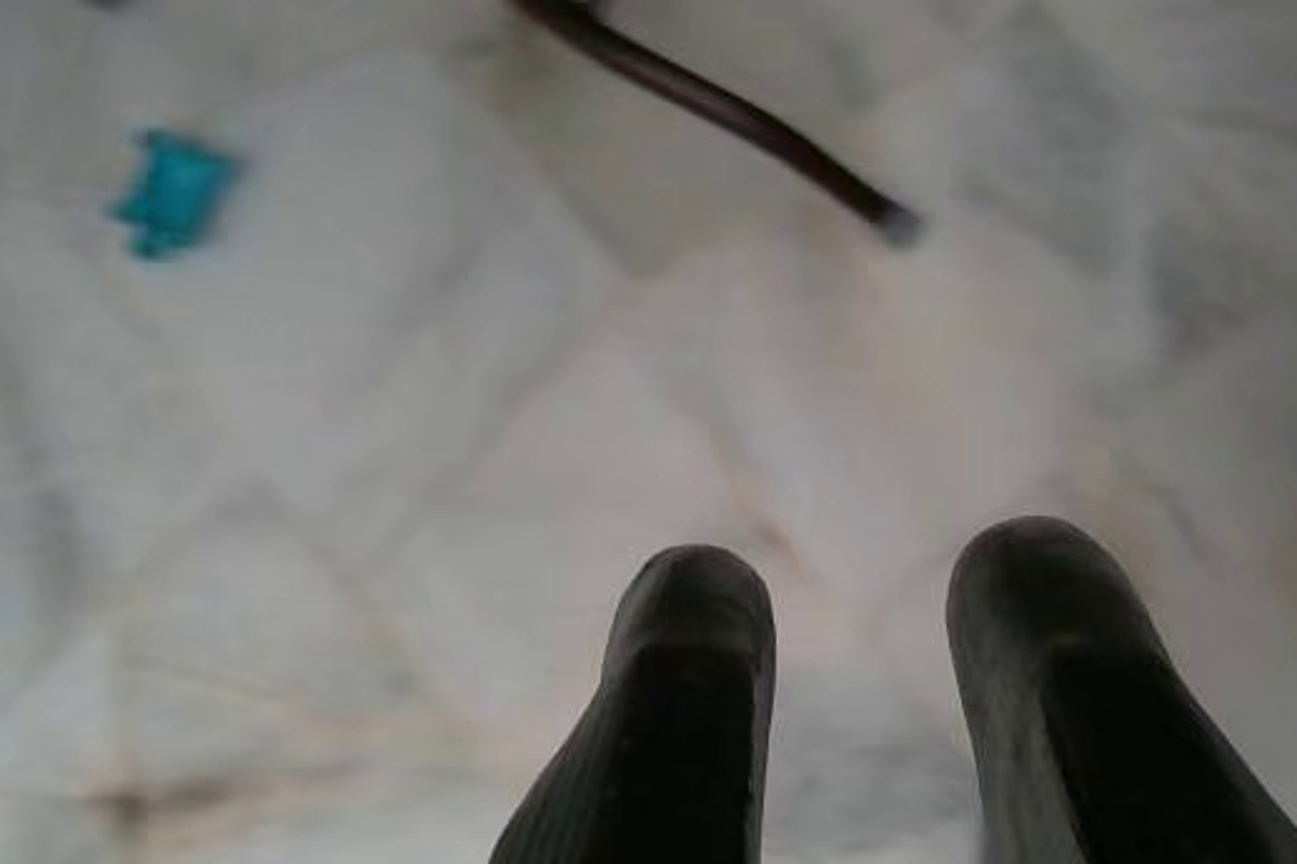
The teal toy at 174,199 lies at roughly 76.3 centimeters from the camera.
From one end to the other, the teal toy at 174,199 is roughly 9.7 centimeters.
